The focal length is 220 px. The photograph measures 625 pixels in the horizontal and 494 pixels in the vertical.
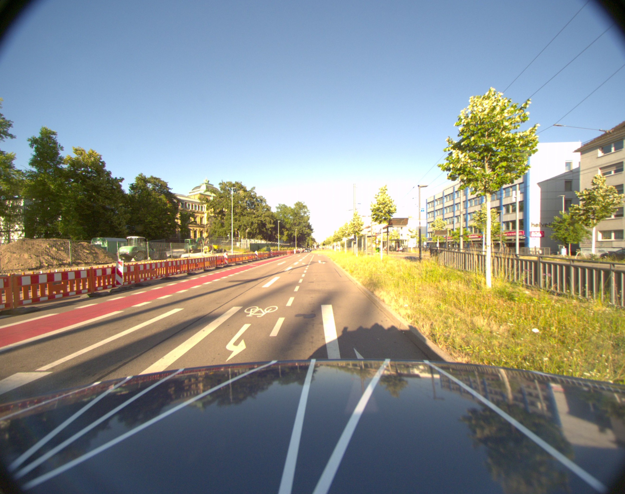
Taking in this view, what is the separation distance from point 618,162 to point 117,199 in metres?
72.3

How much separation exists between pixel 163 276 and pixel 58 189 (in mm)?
32747

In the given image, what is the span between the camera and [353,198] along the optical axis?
29.0 m

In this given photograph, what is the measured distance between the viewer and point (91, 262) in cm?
1745

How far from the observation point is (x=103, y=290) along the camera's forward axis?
8.86 m

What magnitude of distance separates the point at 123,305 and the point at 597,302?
1212 cm

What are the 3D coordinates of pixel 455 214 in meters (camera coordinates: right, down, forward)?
(38.16, -9.41, 59.12)

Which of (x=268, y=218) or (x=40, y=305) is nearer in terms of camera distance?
(x=40, y=305)

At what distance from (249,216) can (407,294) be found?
2468 inches

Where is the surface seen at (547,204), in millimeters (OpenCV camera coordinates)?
(40979, -7923, 38441)

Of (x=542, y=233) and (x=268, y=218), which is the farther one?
(x=268, y=218)

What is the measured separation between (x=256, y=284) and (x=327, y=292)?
402cm

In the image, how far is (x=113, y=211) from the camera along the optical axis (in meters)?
39.2

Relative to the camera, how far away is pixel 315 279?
11092 millimetres

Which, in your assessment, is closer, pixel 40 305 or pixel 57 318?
pixel 57 318

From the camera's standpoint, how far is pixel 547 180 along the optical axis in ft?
126

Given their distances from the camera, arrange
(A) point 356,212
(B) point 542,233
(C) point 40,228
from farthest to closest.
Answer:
(B) point 542,233 > (C) point 40,228 > (A) point 356,212

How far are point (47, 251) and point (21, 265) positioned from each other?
90.1 inches

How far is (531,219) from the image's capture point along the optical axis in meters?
38.6

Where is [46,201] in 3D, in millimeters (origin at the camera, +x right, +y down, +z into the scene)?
(-37570, -6684, 30860)

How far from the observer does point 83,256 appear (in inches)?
685

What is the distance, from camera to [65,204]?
29877mm

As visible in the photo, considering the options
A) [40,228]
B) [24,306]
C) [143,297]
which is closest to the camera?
[24,306]
